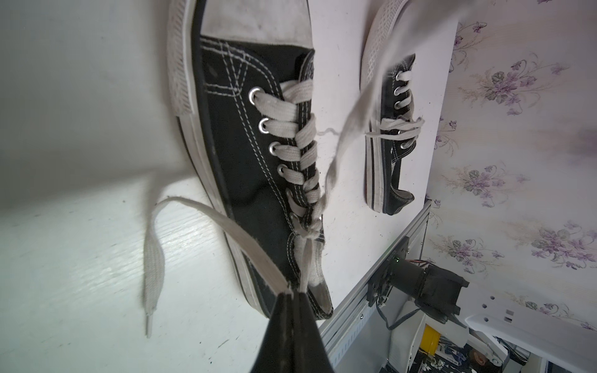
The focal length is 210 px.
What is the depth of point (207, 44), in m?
0.097
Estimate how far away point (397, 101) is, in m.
0.248
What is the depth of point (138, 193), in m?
0.116
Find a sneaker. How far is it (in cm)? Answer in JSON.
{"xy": [241, 51], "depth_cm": 10.2}
